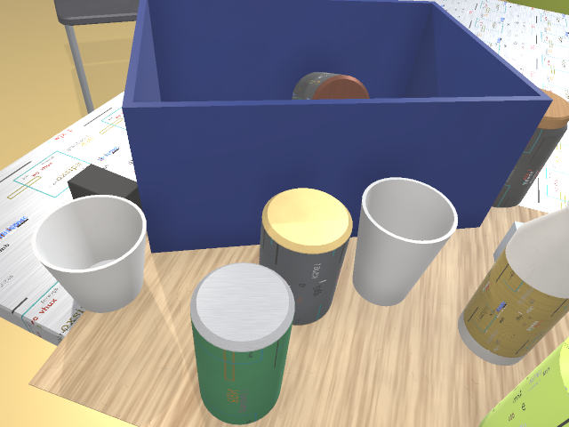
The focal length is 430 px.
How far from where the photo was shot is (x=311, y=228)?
0.335 m

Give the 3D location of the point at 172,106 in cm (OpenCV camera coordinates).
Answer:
(-8.8, -8.3, 33.4)

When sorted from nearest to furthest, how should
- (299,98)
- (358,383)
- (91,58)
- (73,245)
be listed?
(358,383)
(73,245)
(299,98)
(91,58)

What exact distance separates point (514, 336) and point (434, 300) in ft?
0.288

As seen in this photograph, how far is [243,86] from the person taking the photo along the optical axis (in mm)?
607

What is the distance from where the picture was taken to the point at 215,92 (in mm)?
606

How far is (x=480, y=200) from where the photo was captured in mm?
480

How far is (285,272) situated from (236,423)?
0.393ft

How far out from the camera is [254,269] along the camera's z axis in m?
0.287

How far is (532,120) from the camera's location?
410mm

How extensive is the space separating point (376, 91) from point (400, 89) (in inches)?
1.52

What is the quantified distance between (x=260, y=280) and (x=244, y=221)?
16.2 cm

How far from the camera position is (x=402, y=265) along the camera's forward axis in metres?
0.364

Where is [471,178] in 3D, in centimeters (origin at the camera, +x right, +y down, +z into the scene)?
(19.7, -3.7, 45.2)

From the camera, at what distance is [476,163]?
437 millimetres

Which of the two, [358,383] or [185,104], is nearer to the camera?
[185,104]

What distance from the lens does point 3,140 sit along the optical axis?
5.706ft

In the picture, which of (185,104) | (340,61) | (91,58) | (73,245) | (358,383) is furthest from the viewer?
(91,58)

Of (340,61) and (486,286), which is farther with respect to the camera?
(340,61)

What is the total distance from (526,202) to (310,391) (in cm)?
39.3

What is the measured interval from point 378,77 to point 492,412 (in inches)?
18.49

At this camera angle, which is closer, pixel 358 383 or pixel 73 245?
pixel 358 383

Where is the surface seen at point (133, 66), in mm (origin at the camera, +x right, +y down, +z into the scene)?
(-132, -129, 375)
